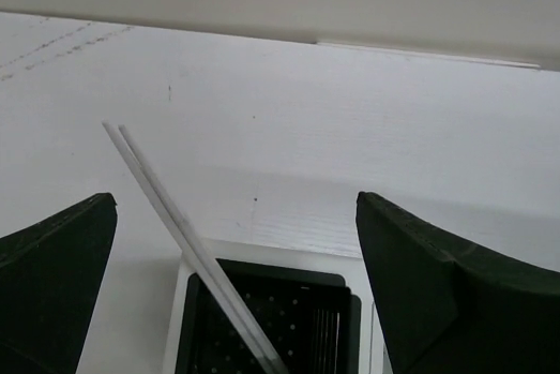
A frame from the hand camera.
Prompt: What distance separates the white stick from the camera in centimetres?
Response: ~24.0 centimeters

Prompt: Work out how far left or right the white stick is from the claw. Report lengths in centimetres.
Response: Right by 1.7 centimeters

